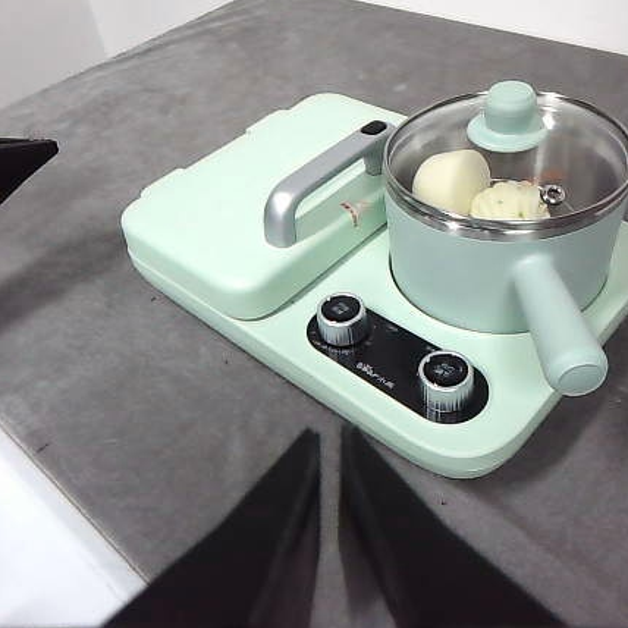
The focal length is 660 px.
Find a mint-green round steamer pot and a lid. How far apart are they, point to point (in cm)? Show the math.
Mint-green round steamer pot: at (480, 275), depth: about 40.4 cm
Lid: at (552, 140), depth: about 44.3 cm
Offset across the image: about 10.7 cm
Depth offset = 44.3 - 40.4 = 3.9 cm
Total distance = sqrt(offset across the image^2 + depth offset^2) = sqrt(10.7^2 + 3.9^2) = 11.4 cm
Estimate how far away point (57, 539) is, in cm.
42.2
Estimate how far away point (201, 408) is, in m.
0.485
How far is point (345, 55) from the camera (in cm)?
90.4
